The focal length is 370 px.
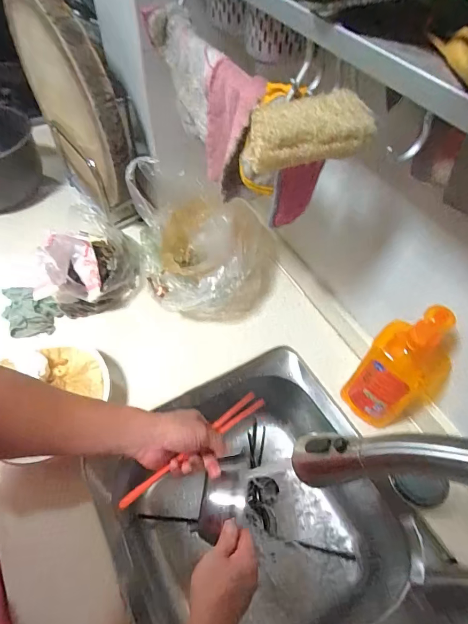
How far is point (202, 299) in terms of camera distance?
63.4cm

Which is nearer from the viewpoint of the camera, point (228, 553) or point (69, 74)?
point (228, 553)

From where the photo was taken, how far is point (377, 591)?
63.8 cm

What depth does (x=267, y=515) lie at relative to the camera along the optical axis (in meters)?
0.68

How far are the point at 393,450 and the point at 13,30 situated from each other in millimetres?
986

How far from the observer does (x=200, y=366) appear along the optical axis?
0.74 metres

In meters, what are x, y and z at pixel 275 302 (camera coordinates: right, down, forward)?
(0.083, -0.018, 0.729)

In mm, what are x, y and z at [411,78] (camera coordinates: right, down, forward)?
(121, -160, 253)

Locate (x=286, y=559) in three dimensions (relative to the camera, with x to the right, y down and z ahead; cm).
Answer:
(9.5, 44.7, 66.8)

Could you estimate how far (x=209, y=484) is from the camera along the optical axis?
0.54 m

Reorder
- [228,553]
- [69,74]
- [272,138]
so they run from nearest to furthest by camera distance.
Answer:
[272,138] → [228,553] → [69,74]

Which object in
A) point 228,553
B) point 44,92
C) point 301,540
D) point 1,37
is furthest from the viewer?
point 1,37

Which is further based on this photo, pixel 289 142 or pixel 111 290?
pixel 111 290

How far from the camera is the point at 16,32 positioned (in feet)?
2.36

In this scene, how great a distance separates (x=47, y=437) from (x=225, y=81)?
0.45 m

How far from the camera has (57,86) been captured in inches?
26.98

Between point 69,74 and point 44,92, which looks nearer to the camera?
point 69,74

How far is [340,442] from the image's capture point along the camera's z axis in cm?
29.1

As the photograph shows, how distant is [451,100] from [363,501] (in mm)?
733

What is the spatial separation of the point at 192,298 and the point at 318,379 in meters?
0.27

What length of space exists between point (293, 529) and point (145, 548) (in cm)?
27.3

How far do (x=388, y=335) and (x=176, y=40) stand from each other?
1.751ft

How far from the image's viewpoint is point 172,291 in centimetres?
69.4
